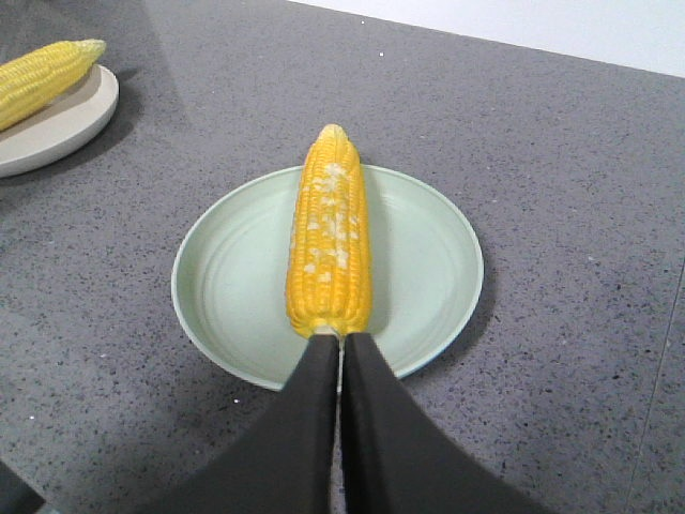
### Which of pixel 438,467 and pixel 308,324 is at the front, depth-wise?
pixel 438,467

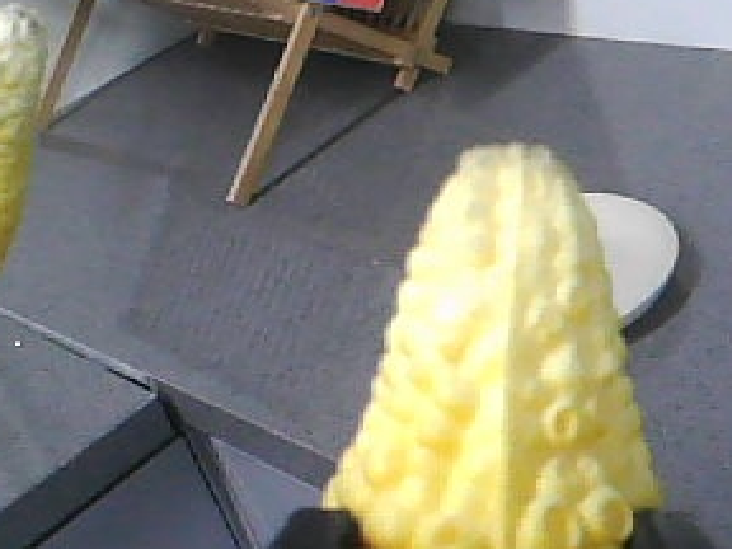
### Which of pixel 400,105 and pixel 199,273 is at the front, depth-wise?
pixel 199,273

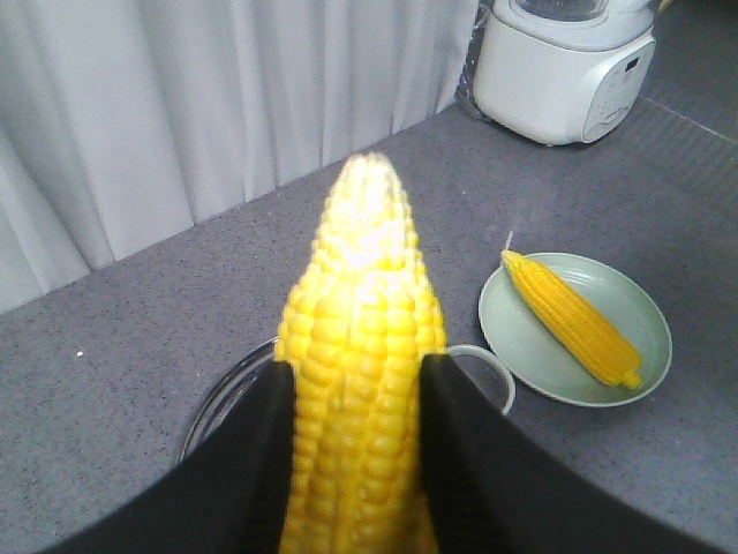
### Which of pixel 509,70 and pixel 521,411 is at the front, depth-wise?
pixel 521,411

